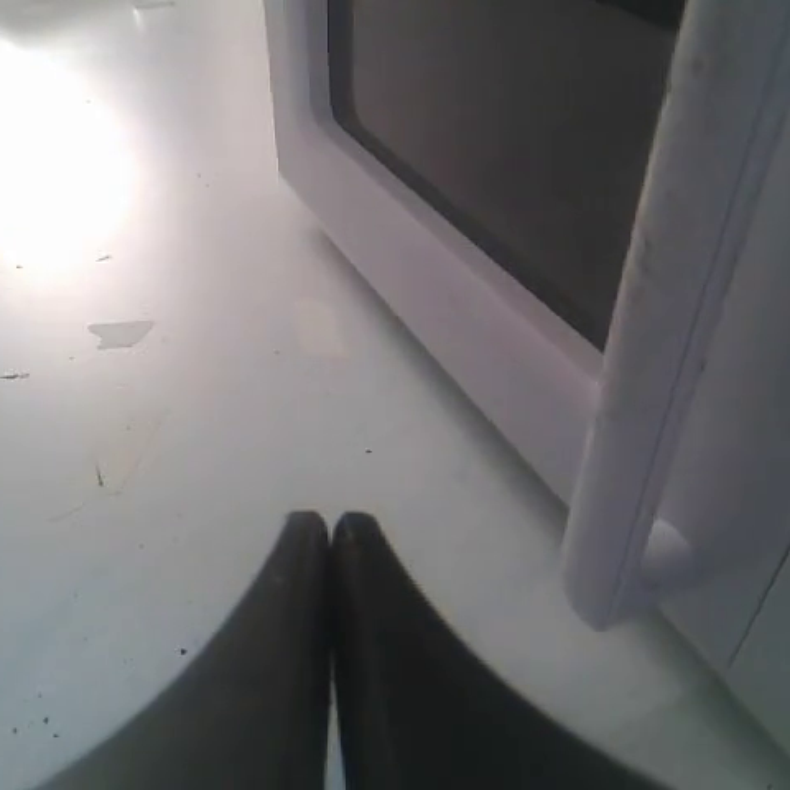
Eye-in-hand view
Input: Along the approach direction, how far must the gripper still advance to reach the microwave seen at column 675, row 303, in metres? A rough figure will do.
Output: around 0.05 metres
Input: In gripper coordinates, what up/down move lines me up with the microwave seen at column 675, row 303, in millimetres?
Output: up by 28 millimetres
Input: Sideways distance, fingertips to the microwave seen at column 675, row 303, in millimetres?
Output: right by 67 millimetres
